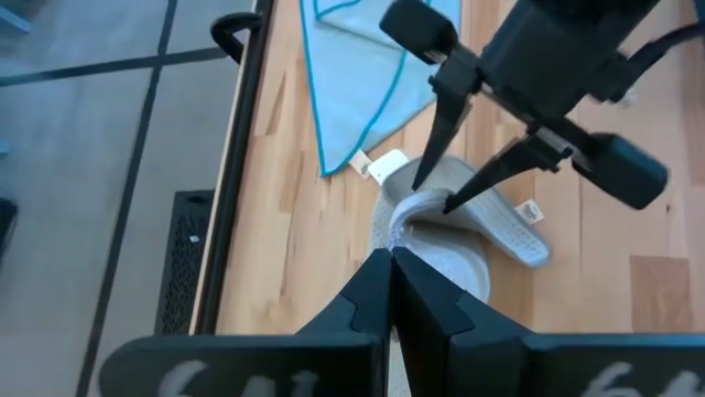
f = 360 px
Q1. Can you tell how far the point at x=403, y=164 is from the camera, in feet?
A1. ~1.5 feet

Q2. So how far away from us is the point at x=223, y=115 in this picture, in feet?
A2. ~5.7 feet

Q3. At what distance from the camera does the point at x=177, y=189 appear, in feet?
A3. ~5.6 feet

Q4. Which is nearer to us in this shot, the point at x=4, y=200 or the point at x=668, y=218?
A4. the point at x=668, y=218

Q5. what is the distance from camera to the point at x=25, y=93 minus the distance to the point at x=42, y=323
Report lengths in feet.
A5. ~1.8 feet

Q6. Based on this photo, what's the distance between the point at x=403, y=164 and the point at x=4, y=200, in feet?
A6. ~8.8 feet

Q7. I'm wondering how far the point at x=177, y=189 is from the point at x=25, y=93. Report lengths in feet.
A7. ~5.4 feet

